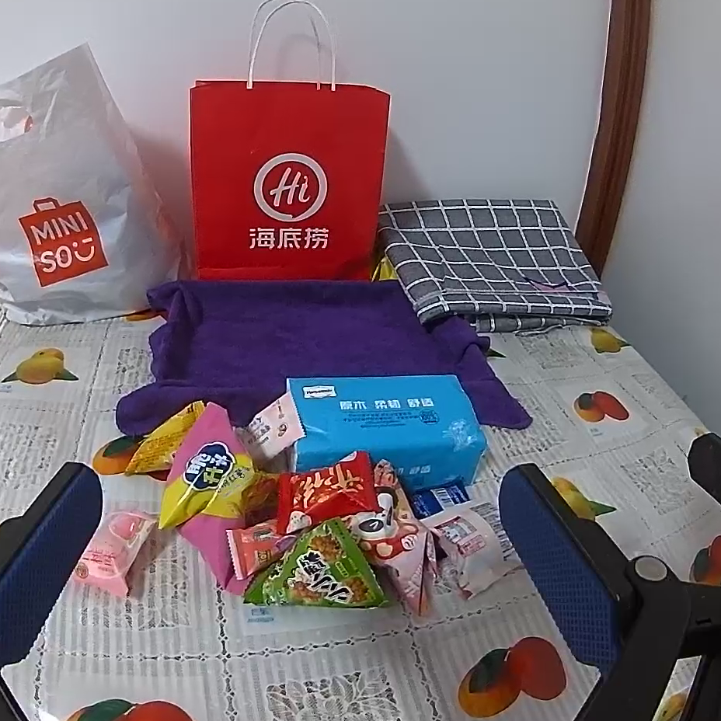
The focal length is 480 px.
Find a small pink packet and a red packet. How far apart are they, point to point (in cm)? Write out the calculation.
Small pink packet: at (122, 532), depth ≈ 29.2 cm
Red packet: at (311, 497), depth ≈ 30.0 cm
Offset across the image ≈ 13.4 cm
Depth offset = 30.0 - 29.2 = 0.8 cm
Straight-line distance = sqrt(offset across the image^2 + depth offset^2) = sqrt(13.4^2 + 0.8^2) = 13.4 cm
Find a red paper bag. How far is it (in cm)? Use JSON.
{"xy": [286, 161], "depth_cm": 50.6}
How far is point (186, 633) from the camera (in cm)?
25.2
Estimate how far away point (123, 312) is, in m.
0.555
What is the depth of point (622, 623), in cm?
5.5
